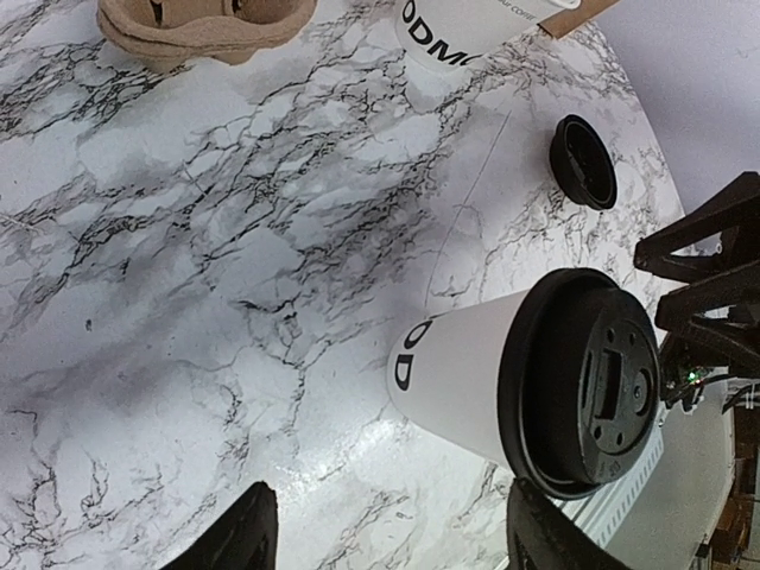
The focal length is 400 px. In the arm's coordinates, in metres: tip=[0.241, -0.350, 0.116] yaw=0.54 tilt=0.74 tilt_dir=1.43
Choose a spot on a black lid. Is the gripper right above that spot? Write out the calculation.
Black lid: pixel (578, 374)
Where the gripper would land: (283, 425)
Error right in the picture ~ 0.055 m
Error up in the picture ~ 0.030 m
Picture right, in the arm's axes = (cos(yaw), sin(yaw)) = (cos(0.54), sin(0.54)) = (0.858, 0.514)
Picture up, in the arm's axes = (-sin(yaw), cos(yaw)) = (-0.514, 0.858)
Move = error right * picture right + error up * picture up = 0.055 * (0.858, 0.514) + 0.030 * (-0.514, 0.858) = (0.032, 0.054) m
Target = tip + move = (0.241, -0.350) + (0.032, 0.054) = (0.273, -0.296) m
Distance to move = sqrt(0.032**2 + 0.054**2) = 0.063 m
Lined up (within 0.02 m)? 0.063 >= 0.02, so no
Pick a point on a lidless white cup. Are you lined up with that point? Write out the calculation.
Lidless white cup: pixel (444, 35)
Where the gripper would land: (283, 425)
Error right in the picture ~ 0.083 m
Error up in the picture ~ 0.232 m
Picture right, in the arm's axes = (cos(yaw), sin(yaw)) = (cos(0.54), sin(0.54)) = (0.858, 0.514)
Picture up, in the arm's axes = (-sin(yaw), cos(yaw)) = (-0.514, 0.858)
Move = error right * picture right + error up * picture up = 0.083 * (0.858, 0.514) + 0.232 * (-0.514, 0.858) = (-0.048, 0.242) m
Target = tip + move = (0.241, -0.350) + (-0.048, 0.242) = (0.193, -0.108) m
Distance to move = sqrt((-0.048)**2 + 0.242**2) = 0.247 m
Lined up (within 0.02 m)? 0.247 >= 0.02, so no
